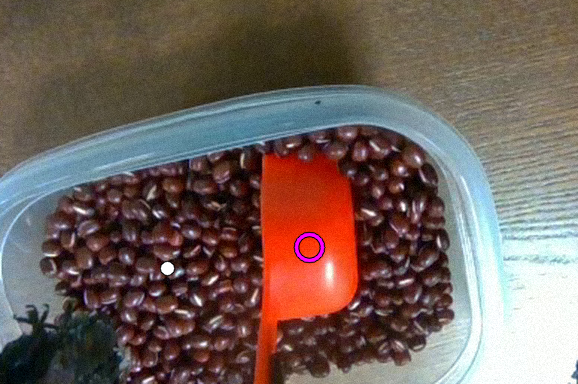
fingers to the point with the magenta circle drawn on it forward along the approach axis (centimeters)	5.2
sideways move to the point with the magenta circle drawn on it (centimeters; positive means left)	1.5
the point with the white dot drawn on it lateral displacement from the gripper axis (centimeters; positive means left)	6.5
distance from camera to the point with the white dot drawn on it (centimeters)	16.6
